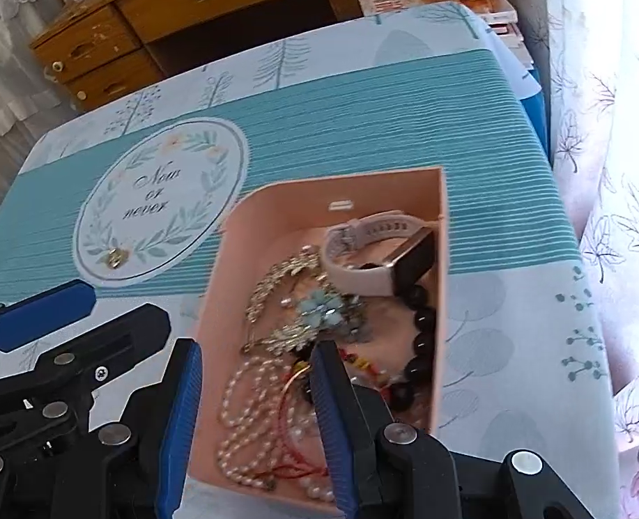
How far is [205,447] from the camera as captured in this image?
206 mm

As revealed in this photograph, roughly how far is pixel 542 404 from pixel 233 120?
351 mm

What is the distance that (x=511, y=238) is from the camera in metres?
0.24

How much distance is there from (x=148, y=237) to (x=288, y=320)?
164 millimetres

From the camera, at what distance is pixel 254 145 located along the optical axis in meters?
0.36

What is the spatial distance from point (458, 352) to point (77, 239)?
0.36 m

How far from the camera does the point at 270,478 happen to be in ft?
0.66

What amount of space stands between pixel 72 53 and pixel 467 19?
1.03 m

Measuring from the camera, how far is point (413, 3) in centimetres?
60.4

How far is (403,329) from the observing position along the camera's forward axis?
22.7 cm

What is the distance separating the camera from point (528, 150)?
266mm

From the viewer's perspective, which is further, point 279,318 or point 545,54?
point 545,54

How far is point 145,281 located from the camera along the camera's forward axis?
0.31m

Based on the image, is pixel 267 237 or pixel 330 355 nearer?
pixel 330 355

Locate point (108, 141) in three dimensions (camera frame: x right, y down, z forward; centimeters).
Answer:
(-25.7, -14.8, 46.6)

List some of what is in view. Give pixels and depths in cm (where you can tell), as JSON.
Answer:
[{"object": "pink open box", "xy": [341, 184], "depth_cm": 24.3}, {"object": "white watch", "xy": [375, 252]}, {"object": "pearl necklace", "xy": [243, 398]}, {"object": "blue flower brooch", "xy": [323, 308], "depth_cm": 21.6}, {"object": "small gold pendant", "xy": [116, 259], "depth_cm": 33.4}]

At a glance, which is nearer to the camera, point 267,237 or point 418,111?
point 267,237

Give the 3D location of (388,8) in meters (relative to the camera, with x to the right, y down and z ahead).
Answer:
(0.128, -0.411, 0.614)
